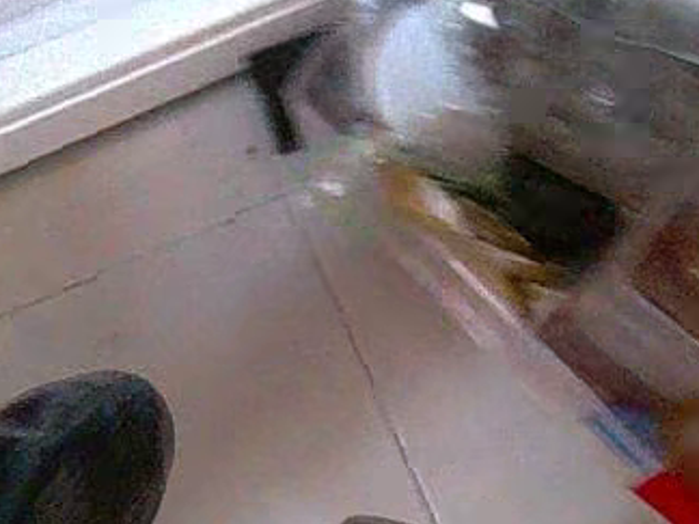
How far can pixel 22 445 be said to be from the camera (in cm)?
7.4

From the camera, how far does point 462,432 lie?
0.562 meters

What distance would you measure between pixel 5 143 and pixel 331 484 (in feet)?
0.950

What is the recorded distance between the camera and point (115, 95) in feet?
1.792

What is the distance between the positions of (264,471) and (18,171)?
258 mm

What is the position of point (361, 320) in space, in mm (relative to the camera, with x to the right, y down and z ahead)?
(8, 39, 580)

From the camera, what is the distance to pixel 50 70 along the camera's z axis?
51.9 cm

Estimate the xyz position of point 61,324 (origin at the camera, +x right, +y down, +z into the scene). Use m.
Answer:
(-0.190, 0.042, 0.581)

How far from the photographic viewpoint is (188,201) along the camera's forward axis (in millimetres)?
596

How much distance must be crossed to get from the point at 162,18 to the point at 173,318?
0.188m

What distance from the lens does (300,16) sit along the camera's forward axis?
0.566 metres

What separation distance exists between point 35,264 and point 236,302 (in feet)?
0.446

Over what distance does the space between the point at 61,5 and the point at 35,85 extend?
0.163 feet

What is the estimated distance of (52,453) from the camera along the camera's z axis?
7.4cm

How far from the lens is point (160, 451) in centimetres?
10.3

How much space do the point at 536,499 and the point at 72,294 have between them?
1.090ft

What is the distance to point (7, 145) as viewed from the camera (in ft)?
1.758

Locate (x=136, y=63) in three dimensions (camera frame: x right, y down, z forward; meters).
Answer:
(-0.126, -0.118, 0.533)
